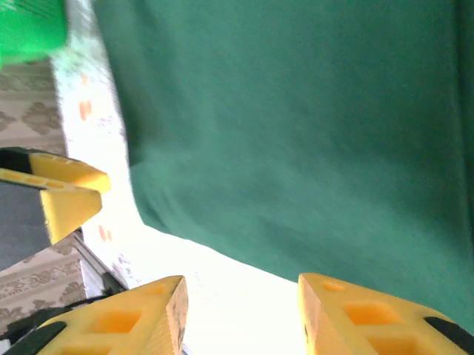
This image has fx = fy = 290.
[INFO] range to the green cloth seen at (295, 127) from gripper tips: 86 millimetres.
